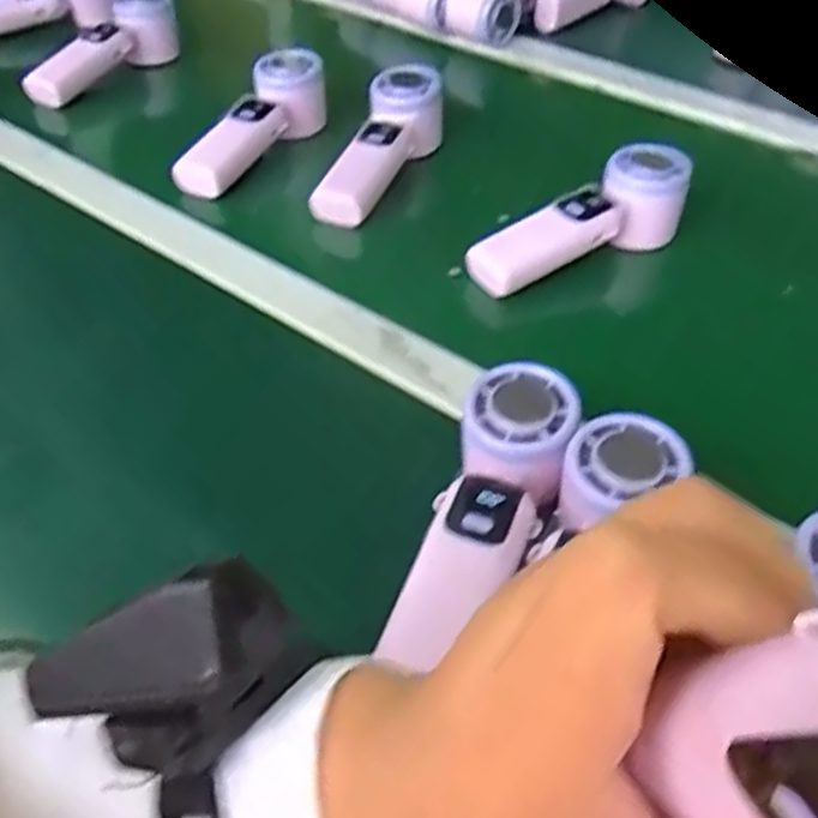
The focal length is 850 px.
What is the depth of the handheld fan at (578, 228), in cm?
59.1
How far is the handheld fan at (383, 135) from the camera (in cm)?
67.4
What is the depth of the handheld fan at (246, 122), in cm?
69.4
